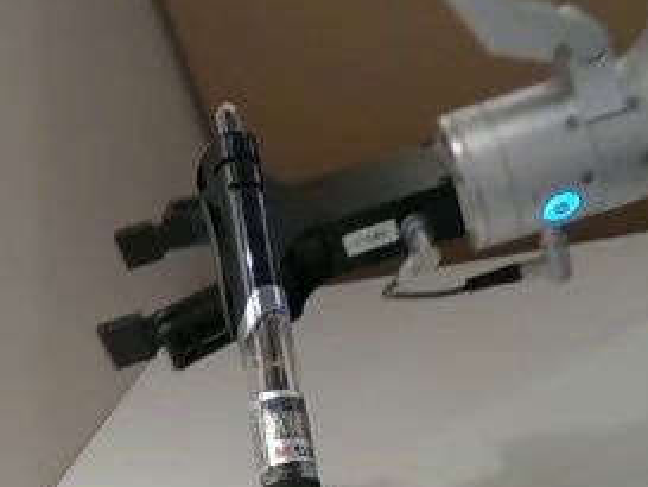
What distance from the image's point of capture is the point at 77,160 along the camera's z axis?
759 mm

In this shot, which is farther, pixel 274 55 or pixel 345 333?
pixel 274 55

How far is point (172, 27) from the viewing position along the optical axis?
0.918 metres

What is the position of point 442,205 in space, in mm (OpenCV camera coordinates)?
(47, -15, 379)

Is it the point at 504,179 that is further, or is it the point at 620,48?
the point at 620,48

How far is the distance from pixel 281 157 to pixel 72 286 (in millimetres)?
262

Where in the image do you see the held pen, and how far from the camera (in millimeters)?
[267, 376], 177 millimeters

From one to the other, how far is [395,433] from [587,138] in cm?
29.9

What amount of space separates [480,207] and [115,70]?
52.9cm

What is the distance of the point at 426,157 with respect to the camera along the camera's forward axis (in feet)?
1.287

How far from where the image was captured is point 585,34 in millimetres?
359

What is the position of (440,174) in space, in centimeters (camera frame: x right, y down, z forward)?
(4.6, -2.8, 38.1)

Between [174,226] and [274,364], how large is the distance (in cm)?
25.9

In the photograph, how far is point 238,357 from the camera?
77.5 centimetres

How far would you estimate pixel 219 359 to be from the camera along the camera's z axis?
2.565 ft

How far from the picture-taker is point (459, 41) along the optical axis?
0.793 m

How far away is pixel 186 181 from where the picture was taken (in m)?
0.904

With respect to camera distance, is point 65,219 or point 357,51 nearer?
point 65,219
